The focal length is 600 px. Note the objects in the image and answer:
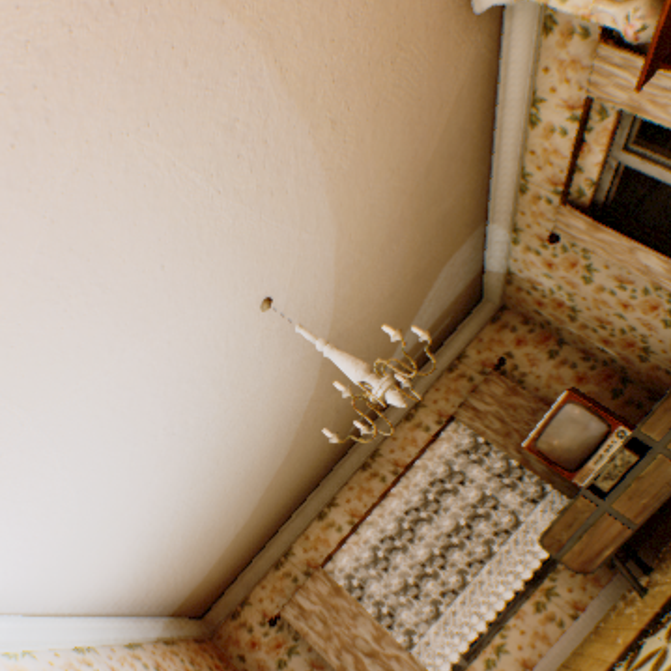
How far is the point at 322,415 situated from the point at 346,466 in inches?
58.8

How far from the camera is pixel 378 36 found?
3.63 meters

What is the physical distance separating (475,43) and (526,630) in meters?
5.44

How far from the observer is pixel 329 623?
647cm

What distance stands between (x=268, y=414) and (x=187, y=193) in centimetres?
246

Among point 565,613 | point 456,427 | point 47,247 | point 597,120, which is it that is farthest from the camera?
point 456,427

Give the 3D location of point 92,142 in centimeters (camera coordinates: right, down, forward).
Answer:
(-101, -77, 250)

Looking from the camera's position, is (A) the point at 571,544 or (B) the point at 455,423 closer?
(A) the point at 571,544

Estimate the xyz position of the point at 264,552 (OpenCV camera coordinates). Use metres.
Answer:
(-0.87, 2.67, 6.96)

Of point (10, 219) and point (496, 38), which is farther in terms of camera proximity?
point (496, 38)

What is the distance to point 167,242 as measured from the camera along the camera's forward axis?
10.2 feet

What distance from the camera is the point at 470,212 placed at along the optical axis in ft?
19.9

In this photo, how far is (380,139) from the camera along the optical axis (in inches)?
165

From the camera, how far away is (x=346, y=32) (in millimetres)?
3409

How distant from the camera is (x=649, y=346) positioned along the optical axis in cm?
647

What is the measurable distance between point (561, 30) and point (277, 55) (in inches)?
89.9

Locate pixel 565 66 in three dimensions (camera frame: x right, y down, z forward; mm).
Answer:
(1498, -1744, 4673)

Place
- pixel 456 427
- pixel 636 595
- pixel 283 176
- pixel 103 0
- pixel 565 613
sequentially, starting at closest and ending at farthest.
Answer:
pixel 103 0, pixel 283 176, pixel 636 595, pixel 565 613, pixel 456 427

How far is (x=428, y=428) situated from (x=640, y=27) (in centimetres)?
479

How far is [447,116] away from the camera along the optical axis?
4723 millimetres

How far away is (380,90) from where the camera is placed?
3909 millimetres

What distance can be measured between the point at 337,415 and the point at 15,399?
3.98 meters

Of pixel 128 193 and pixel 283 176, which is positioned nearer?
pixel 128 193
